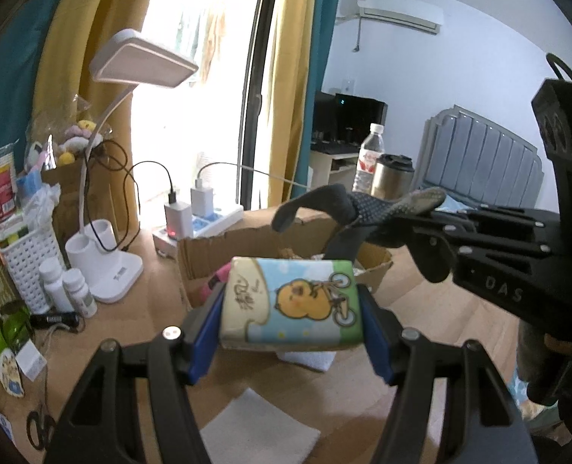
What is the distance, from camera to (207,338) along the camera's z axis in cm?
8.1

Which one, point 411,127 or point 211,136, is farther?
point 411,127

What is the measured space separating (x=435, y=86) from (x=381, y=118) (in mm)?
741

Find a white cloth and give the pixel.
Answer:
(261, 436)

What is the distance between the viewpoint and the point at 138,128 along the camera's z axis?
140.8 centimetres

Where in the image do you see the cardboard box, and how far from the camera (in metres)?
(261, 243), 0.328 metres

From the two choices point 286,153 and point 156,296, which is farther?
point 286,153

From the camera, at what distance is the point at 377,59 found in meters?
1.59

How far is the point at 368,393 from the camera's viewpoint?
0.19 meters

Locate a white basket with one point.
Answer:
(26, 258)

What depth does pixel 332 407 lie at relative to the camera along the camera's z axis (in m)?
0.17

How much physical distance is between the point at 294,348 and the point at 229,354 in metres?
0.16

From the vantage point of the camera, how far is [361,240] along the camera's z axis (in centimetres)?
16.0

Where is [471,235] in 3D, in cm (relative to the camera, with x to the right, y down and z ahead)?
(9.9, 0.2, 9.5)

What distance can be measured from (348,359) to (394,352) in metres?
0.19

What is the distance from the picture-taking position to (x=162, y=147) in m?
1.54

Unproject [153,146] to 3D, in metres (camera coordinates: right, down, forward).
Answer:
(-1.036, -0.666, 1.515)

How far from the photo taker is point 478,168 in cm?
158.1

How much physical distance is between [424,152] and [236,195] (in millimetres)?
1711

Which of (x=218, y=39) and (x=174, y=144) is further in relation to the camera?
(x=174, y=144)

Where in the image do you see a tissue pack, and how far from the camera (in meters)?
(291, 301), 0.100 meters
